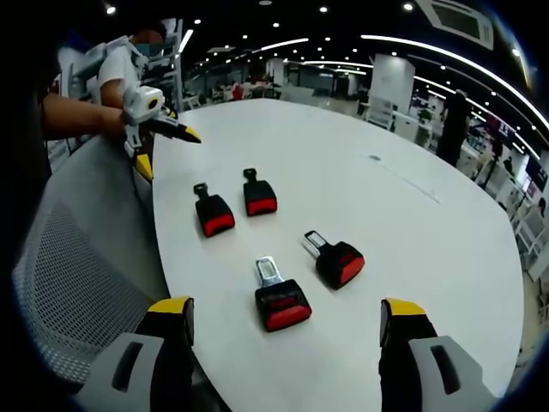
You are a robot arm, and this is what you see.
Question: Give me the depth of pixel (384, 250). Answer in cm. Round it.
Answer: roughly 26 centimeters

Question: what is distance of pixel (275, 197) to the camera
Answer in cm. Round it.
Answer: roughly 30 centimeters

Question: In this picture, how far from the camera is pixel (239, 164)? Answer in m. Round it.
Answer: roughly 0.45 meters

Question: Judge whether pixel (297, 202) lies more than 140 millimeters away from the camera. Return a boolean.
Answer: true

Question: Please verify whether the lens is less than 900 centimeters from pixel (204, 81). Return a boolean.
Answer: true

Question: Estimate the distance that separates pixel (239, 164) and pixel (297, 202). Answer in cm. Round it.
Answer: roughly 20 centimeters

